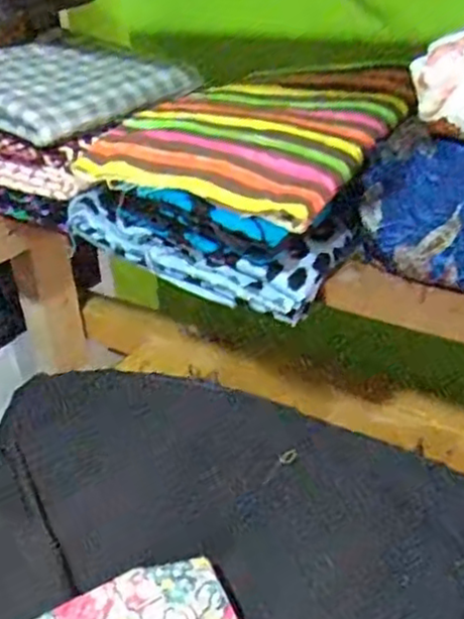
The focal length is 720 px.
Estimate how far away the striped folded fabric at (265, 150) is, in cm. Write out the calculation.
Opposite edges: (72, 160), (386, 137)
Actual size ≈ 25.2 cm
Apparent size = √((386 − 72)² + (160 − 137)²) = 315 px
Depth = focal length × actual size ÷ apparent size = 720 × 25.2 ÷ 315 = 57.6 cm
